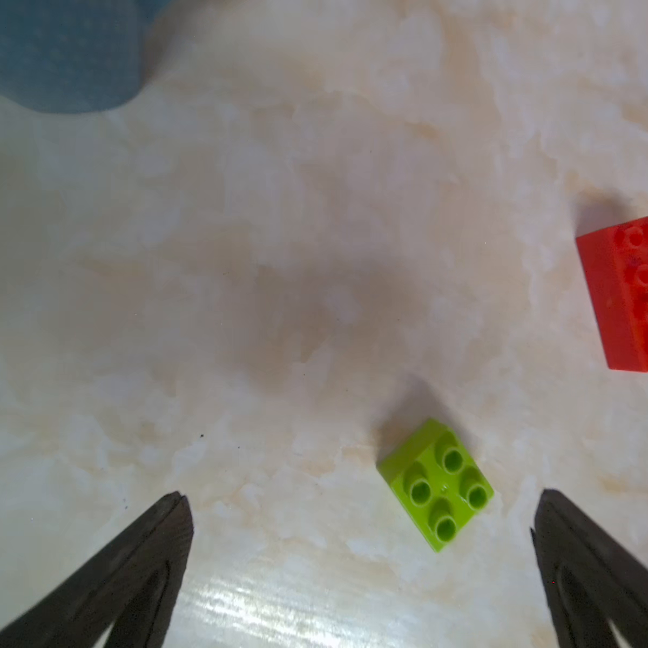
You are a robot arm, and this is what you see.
How far in front of the tool tip does the red lego brick at pixel column 631, row 271 sit along the approach axis, ignoring sideways offset? (Unit: centimeters) Round it. Don't use digits. Nine centimetres
Compute the distance along the gripper's forward axis from the finger tips to the green brick at pixel column 440, row 487. (Unit: centimeters) Round it. Don't use digits. Three centimetres
Operator question: how far should I jog the arm left/right and up/down to center on the red lego brick at pixel column 631, row 271? (Unit: centimeters) Round it. Don't use digits. Right twelve centimetres, up three centimetres
Which way should the end effector shift to line up with the green brick at pixel column 440, row 487, left or right? Right
